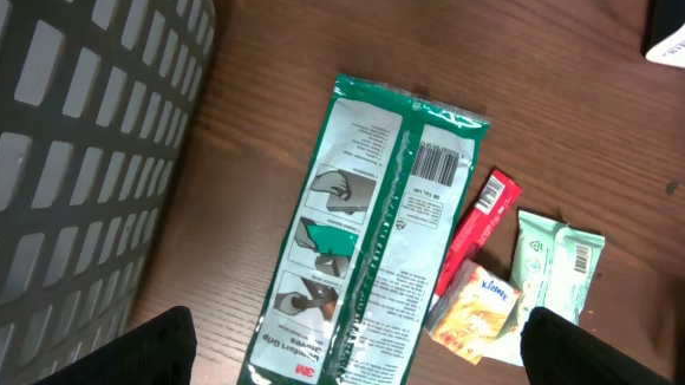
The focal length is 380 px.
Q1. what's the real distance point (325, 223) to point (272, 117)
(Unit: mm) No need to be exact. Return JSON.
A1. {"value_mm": 104}

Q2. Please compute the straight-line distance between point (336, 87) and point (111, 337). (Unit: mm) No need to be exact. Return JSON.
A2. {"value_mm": 254}

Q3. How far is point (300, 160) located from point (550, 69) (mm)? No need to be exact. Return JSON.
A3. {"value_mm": 248}

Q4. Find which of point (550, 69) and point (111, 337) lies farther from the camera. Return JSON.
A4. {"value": "point (550, 69)"}

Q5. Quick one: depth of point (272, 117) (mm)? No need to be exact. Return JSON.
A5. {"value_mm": 338}

